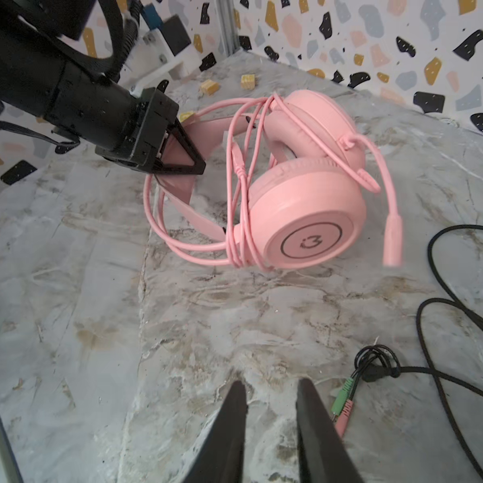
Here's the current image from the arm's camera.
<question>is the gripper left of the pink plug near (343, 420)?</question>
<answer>Yes.</answer>
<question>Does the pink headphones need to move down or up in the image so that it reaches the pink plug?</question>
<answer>down</answer>
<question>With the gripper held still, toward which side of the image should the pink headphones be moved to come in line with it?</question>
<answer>left</answer>
